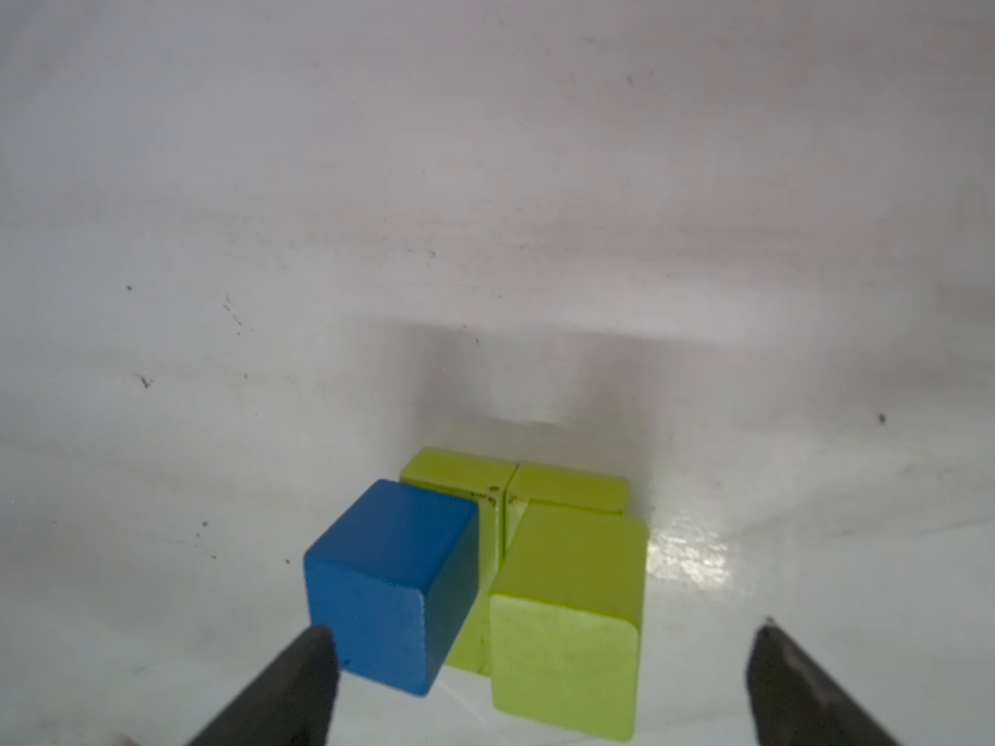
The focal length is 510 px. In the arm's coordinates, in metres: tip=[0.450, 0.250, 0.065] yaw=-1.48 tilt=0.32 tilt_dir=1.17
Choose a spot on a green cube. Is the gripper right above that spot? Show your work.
Green cube: at (550, 485)
Spot straight below the gripper: (542, 638)
Offset right in the picture ≈ -0.008 m
Offset up in the picture ≈ 0.009 m
Picture right, in the arm's axes = (cos(yaw), sin(yaw)) = (cos(-1.48), sin(-1.48)) = (0.091, -0.996)
Picture up, in the arm's axes = (-sin(yaw), cos(yaw)) = (0.996, 0.091)
Move = offset right × picture right + offset up × picture up = -0.008 × (0.091, -0.996) + 0.009 × (0.996, 0.091) = (0.008, 0.009) m
New position = tip + move = (0.450, 0.250) + (0.008, 0.009) = (0.458, 0.259) m
Length of the move = √(0.008² + 0.009²) = 0.012 m
Lined up (within 0.02 m)? 0.012 < 0.02, so yes
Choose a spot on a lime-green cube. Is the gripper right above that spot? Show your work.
Lime-green cube: at (570, 580)
Spot straight below the gripper: (542, 638)
Offset right in the picture ≈ 0.004 m
Offset up in the picture ≈ 0.008 m
Picture right, in the arm's axes = (cos(yaw), sin(yaw)) = (cos(-1.48), sin(-1.48)) = (0.091, -0.996)
Picture up, in the arm's axes = (-sin(yaw), cos(yaw)) = (0.996, 0.091)
Move = offset right × picture right + offset up × picture up = 0.004 × (0.091, -0.996) + 0.008 × (0.996, 0.091) = (0.008, -0.003) m
New position = tip + move = (0.450, 0.250) + (0.008, -0.003) = (0.458, 0.247) m
Length of the move = √(0.008² + (-0.003)²) = 0.009 m
Lined up (within 0.02 m)? 0.009 < 0.02, so yes
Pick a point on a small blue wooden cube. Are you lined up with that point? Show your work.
Small blue wooden cube: at (393, 561)
Spot straight below the gripper: (542, 638)
Offset right in the picture ≈ -0.035 m
Offset up in the picture ≈ 0.005 m
Picture right, in the arm's axes = (cos(yaw), sin(yaw)) = (cos(-1.48), sin(-1.48)) = (0.091, -0.996)
Picture up, in the arm's axes = (-sin(yaw), cos(yaw)) = (0.996, 0.091)
Move = offset right × picture right + offset up × picture up = -0.035 × (0.091, -0.996) + 0.005 × (0.996, 0.091) = (0.002, 0.035) m
New position = tip + move = (0.450, 0.250) + (0.002, 0.035) = (0.452, 0.285) m
Length of the move = √(0.002² + 0.035²) = 0.035 m
Lined up (within 0.02 m)? 0.035 ≥ 0.02, so no
